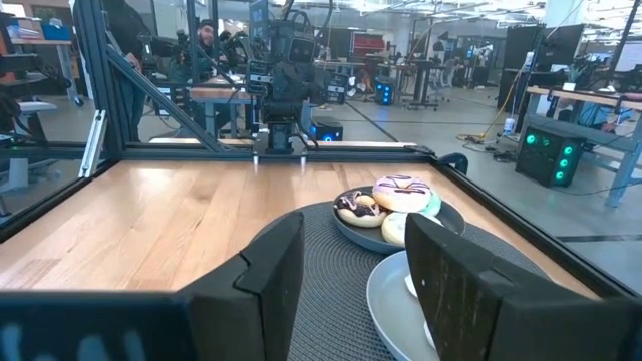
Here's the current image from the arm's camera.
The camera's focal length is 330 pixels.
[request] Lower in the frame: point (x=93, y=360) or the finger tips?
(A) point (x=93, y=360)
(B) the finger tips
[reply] (A)
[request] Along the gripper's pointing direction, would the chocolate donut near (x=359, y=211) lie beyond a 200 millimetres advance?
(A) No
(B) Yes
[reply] (B)
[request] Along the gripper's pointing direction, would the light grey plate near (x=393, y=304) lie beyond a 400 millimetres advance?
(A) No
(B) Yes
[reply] (A)
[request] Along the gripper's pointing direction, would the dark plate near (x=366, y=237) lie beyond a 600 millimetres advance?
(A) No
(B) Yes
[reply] (A)
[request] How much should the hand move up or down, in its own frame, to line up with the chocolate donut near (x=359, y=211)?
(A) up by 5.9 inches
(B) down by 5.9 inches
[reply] (B)
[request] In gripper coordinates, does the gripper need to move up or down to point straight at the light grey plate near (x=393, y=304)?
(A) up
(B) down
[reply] (B)
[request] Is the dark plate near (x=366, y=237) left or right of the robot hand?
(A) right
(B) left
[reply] (A)
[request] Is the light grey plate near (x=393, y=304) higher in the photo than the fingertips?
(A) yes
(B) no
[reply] (B)
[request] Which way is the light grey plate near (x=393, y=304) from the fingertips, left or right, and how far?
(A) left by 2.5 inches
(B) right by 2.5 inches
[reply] (B)
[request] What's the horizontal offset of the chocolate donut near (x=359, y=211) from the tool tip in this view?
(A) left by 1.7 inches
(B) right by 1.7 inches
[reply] (B)
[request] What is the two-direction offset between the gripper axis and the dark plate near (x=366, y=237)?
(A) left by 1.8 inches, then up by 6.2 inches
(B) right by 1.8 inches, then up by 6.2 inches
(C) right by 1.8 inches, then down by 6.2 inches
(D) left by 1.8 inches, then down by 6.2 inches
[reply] (C)
